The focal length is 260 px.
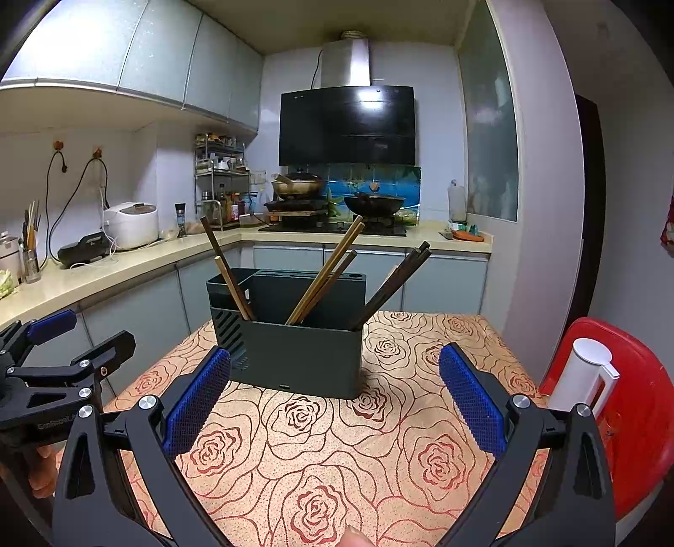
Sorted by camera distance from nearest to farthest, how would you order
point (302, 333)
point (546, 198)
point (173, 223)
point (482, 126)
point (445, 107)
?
point (302, 333) < point (546, 198) < point (482, 126) < point (173, 223) < point (445, 107)

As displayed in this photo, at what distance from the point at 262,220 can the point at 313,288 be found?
128.0 centimetres

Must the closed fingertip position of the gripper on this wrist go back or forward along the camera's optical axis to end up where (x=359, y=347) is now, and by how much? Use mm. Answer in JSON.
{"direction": "forward", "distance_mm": 182}

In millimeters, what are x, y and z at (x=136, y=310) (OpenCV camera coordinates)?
(-639, 110, 654)

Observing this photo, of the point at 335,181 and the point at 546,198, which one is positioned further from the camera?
the point at 335,181

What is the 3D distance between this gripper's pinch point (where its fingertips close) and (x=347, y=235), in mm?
158

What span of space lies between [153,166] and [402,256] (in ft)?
4.316

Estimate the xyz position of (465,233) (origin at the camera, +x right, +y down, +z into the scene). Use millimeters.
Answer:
(616, -200, 1102)

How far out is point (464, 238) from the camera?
3.535ft

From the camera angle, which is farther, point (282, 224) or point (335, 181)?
point (335, 181)

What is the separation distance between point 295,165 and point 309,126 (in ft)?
0.890

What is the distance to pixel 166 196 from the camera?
1116 mm

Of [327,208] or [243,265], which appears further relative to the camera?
[327,208]

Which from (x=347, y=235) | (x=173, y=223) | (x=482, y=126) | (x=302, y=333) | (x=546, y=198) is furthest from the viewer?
(x=173, y=223)

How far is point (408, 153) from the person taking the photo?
4.425 feet

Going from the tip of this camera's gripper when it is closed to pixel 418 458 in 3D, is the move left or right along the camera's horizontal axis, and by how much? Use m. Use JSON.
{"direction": "right", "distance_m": 0.094}

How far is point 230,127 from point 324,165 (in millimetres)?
669

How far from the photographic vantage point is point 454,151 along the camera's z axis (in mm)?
1369

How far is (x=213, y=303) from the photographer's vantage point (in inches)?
13.07

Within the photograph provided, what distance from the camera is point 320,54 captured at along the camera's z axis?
130.1cm

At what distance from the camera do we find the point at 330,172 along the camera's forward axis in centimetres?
158.3

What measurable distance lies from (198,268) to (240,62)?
4.562ft

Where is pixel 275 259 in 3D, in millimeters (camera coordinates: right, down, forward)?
(-287, -79, 1230)

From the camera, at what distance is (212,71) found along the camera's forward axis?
99.1 centimetres

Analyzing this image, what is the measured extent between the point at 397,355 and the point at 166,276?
2.643 feet

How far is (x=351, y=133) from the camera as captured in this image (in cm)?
137.7

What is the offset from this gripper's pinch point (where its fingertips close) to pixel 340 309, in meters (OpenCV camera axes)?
(0.006, 0.007, 0.211)
